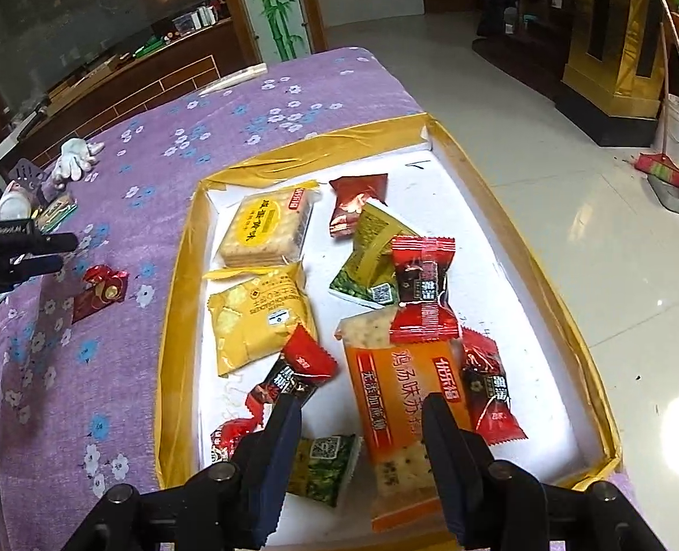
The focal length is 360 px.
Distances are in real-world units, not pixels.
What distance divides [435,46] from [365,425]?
11.364 feet

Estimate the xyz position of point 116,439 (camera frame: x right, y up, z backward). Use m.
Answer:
(-0.176, -0.121, -0.214)

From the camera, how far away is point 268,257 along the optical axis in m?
0.270

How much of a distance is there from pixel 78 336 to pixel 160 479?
226 millimetres

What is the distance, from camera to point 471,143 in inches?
64.28

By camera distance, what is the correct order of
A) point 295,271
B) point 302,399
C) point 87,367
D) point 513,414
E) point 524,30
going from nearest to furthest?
point 513,414 → point 302,399 → point 295,271 → point 87,367 → point 524,30

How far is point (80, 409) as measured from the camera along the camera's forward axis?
0.237m

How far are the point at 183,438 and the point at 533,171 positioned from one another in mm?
1708

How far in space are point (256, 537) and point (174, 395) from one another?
161 mm

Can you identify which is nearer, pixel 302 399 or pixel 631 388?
pixel 302 399

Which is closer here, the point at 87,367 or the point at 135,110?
the point at 87,367

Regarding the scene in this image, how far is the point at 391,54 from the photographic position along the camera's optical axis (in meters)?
2.661

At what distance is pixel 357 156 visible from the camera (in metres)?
0.330

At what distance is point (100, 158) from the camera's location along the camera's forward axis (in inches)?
21.99

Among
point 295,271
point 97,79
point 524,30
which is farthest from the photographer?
point 524,30

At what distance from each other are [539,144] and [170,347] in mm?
1918

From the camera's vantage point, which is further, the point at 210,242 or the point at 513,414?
the point at 210,242

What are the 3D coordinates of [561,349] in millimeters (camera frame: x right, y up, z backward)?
(119, -38, -161)

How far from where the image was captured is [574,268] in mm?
1092

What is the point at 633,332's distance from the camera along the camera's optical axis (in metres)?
0.890

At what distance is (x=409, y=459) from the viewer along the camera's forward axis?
0.500 feet

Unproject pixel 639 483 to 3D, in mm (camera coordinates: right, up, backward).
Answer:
(855, -574, -606)

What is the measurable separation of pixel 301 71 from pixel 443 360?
1.918 ft
